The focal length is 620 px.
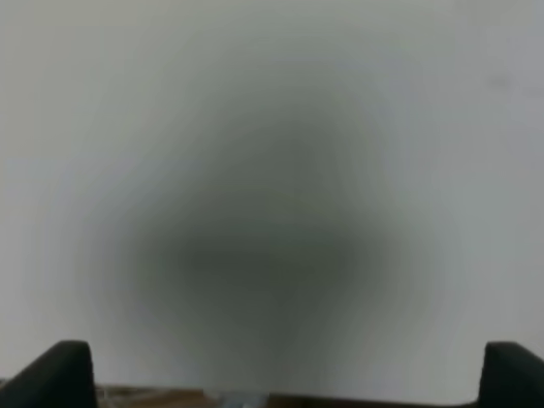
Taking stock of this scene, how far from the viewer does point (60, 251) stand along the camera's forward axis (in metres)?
0.325

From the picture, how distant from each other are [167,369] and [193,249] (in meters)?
0.061

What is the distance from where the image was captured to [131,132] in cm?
33.7

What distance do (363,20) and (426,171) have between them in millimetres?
93

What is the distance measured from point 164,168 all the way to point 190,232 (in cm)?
3.7

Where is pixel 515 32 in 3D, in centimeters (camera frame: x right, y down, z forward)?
(13.7, -9.7, 35.7)

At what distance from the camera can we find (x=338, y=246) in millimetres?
330

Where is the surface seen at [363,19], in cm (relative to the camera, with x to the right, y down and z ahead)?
(5.2, -10.4, 35.4)

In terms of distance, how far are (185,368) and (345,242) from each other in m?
0.104

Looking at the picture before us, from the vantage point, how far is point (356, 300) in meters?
0.323

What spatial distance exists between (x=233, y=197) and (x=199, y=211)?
1.9 cm

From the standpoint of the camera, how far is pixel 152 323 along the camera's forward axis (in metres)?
0.317

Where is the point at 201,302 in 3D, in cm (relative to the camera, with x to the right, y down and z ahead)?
(-3.6, 5.0, 32.0)

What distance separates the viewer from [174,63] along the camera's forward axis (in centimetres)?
34.6

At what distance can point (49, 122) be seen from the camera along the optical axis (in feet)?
1.103

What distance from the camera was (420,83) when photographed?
347 mm

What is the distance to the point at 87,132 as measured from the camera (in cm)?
33.6

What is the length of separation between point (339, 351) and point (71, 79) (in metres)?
0.203
